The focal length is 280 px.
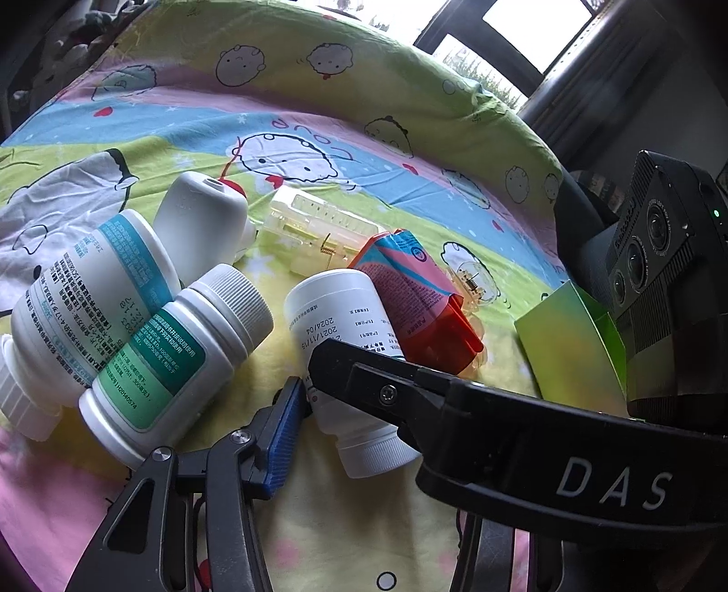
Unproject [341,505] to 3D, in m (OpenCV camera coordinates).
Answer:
(-0.008, 0.084, 0.101)

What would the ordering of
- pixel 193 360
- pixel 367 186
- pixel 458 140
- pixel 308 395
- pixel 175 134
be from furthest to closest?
pixel 458 140, pixel 367 186, pixel 175 134, pixel 308 395, pixel 193 360

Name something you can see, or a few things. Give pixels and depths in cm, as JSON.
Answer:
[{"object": "green-label bottle", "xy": [178, 360], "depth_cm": 7.3}]

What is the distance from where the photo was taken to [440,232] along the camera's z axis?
28.2cm

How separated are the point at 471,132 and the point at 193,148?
0.48 metres

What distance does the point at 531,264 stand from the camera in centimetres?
38.9

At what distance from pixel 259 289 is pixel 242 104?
0.30 m

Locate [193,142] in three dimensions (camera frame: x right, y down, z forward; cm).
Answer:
(-15.3, -15.4, 18.7)

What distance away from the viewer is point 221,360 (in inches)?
3.31

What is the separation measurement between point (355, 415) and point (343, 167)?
251 millimetres

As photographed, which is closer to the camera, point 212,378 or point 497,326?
point 212,378

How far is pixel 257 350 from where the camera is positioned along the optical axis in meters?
0.13

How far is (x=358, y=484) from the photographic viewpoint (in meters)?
0.11

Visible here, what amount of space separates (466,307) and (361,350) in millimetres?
103

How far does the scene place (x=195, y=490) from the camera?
6.2 cm

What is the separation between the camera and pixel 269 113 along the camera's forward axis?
25.9 centimetres

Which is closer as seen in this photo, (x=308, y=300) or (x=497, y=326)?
(x=308, y=300)

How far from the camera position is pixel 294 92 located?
0.33 m
